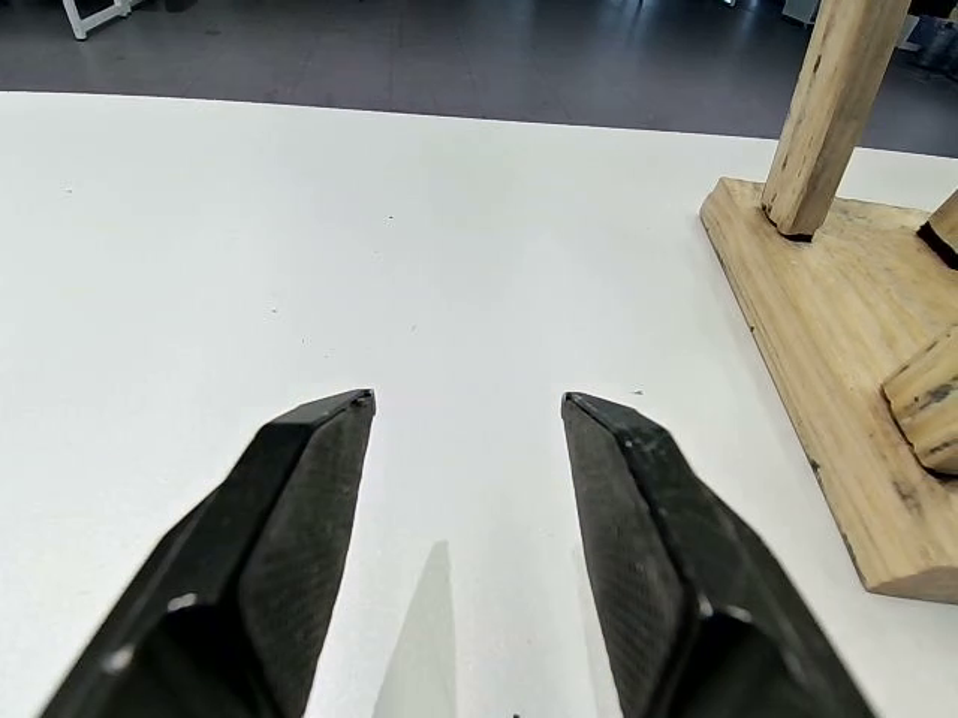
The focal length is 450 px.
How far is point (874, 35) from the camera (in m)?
0.20
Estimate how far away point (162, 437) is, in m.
0.16
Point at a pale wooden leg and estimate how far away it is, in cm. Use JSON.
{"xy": [856, 30], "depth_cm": 19.5}
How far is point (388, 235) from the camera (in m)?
0.26
